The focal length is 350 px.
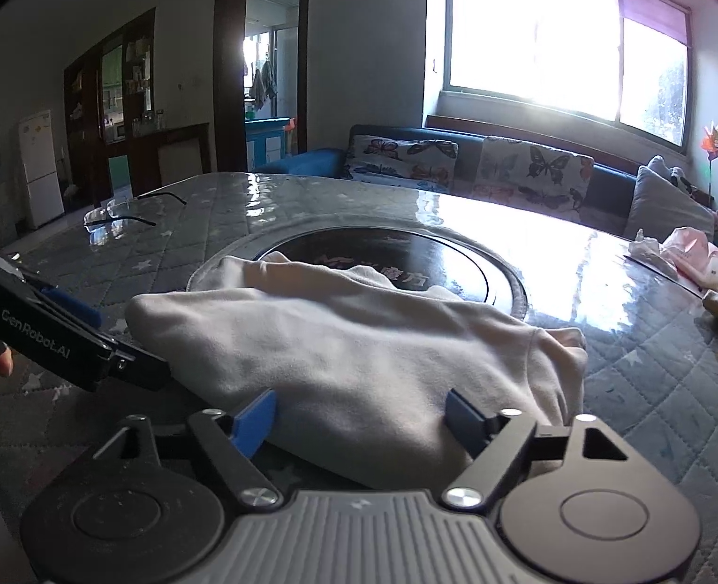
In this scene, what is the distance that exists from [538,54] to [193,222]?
273.4 cm

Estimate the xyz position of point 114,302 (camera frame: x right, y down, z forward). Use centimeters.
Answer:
(-23.1, 0.6, 27.1)

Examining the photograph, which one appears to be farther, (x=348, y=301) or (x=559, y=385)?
(x=348, y=301)

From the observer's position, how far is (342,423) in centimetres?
14.2

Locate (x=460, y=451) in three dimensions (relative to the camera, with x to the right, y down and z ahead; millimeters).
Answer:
(38, 60, 118)

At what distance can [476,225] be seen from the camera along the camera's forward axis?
0.461 m

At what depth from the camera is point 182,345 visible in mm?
178

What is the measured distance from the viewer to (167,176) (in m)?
2.745

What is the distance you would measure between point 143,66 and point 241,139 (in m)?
1.555

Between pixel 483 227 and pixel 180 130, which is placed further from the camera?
pixel 180 130

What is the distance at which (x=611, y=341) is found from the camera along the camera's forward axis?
0.236 m

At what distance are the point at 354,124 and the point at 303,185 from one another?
63.84 inches

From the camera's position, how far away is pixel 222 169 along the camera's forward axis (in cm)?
259.6

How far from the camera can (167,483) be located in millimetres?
52

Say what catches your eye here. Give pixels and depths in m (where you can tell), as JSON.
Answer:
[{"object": "garment", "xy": [361, 352], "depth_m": 0.188}, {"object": "dark round plate", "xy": [408, 254], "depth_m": 0.372}, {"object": "bright window", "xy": [563, 47]}]

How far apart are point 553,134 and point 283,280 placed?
252.3 centimetres

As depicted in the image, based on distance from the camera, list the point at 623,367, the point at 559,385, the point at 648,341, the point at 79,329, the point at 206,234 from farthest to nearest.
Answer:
the point at 206,234
the point at 648,341
the point at 623,367
the point at 559,385
the point at 79,329

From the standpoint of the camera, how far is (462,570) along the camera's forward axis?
0.036 metres
